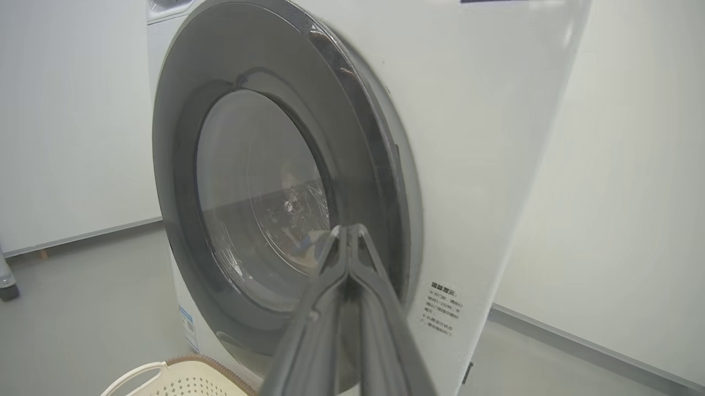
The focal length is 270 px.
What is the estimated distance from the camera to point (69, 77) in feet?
2.783

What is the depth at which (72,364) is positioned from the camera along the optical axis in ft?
1.966

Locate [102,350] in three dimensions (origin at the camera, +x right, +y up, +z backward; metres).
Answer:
(-0.606, -0.381, -0.641)

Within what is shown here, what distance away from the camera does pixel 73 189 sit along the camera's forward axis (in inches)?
37.03

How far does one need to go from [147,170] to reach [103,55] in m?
0.426

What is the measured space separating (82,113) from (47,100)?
9.5cm

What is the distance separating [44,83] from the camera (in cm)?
80.8

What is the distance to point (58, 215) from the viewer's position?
92.6 centimetres

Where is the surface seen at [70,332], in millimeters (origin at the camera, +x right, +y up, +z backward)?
(-733, -361, -679)

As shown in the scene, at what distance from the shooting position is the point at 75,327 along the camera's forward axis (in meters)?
0.688

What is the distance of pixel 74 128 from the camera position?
0.897m

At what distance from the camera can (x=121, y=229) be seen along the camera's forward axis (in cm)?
107.7

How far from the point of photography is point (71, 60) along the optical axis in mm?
842

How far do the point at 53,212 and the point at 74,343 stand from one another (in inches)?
20.87

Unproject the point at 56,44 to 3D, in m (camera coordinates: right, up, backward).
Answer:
(-0.905, 0.464, -0.793)
